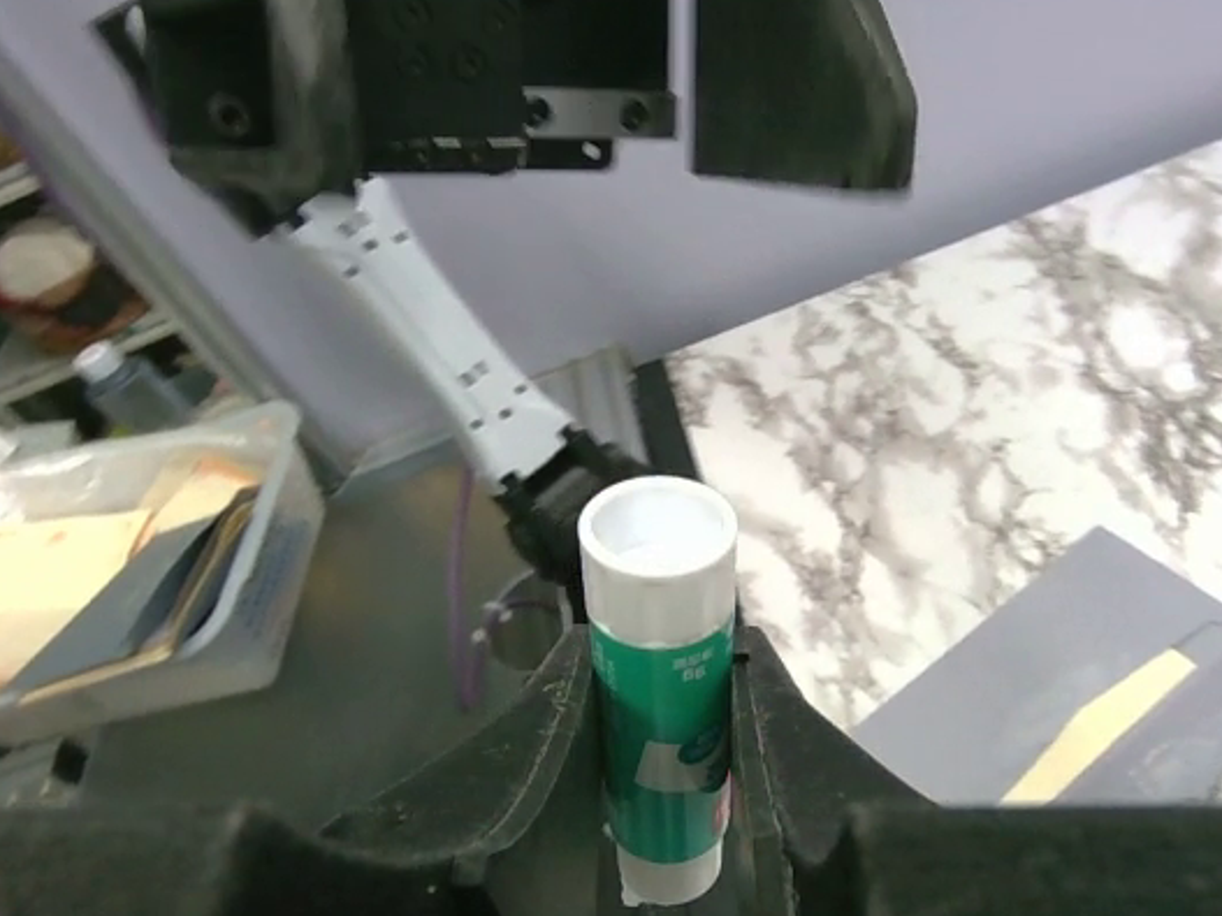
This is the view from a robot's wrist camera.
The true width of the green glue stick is 0.7 inches.
